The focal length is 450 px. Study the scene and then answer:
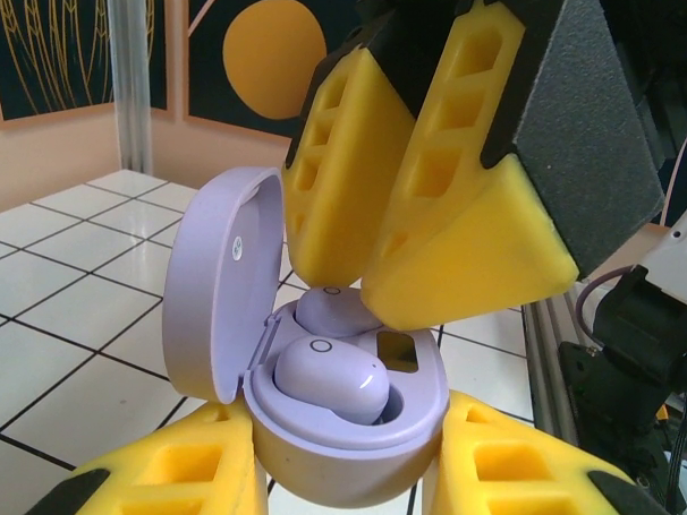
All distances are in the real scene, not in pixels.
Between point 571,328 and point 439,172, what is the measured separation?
1.872 ft

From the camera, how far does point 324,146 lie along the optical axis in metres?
0.120

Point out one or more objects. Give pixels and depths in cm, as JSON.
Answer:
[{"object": "lilac charging case", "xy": [217, 290], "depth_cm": 6.3}]

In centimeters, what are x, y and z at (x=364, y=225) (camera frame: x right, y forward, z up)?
(0.6, 12.0, 0.8)

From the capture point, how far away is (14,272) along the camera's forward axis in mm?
485

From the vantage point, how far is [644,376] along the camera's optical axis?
0.392 metres

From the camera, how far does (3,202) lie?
0.607 meters

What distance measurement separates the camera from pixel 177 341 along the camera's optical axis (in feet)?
0.214

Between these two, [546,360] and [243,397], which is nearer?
[243,397]

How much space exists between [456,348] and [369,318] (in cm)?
42.7

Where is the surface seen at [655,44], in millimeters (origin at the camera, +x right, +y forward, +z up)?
(67, 97, 46)

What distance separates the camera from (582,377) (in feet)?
1.564

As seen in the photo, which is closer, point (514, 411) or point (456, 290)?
point (456, 290)

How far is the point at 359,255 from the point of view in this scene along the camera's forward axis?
121mm

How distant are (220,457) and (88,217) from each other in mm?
650

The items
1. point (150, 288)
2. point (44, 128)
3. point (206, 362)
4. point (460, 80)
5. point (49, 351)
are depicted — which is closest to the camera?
point (206, 362)

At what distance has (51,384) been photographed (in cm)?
36.5

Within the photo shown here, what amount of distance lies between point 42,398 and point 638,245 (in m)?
0.764
